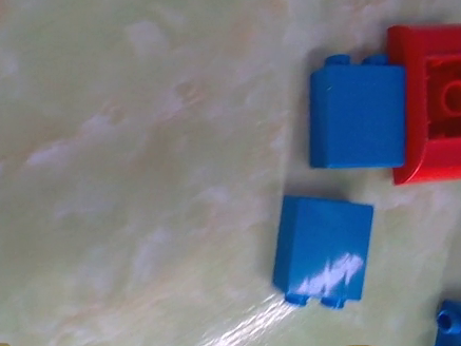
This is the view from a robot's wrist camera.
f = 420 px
[request] Give the depth of the blue lego at (324, 233) relative to the camera. A rough figure will do. Spell it out.
[reply] Sixteen centimetres
[request] What's the blue lego at (324, 233)'s width? A rough figure will do. Spell it out.
[reply] Three centimetres
[request] Find the distance between the blue lego at (324, 233) and the red lego at (450, 61). A rough figure will do. Spell it out.
[reply] Eight centimetres
